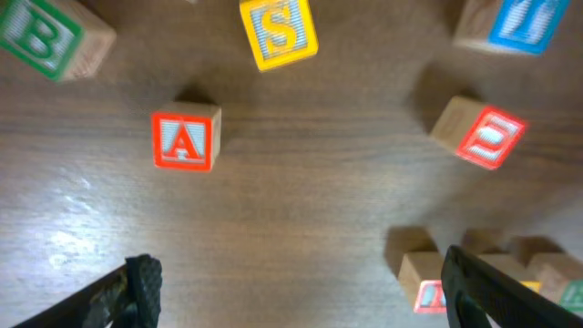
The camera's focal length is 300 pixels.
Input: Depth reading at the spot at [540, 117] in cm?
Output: 19.1
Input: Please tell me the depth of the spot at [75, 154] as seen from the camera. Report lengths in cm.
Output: 18.4
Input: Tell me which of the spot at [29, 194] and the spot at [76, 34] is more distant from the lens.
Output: spot at [29, 194]
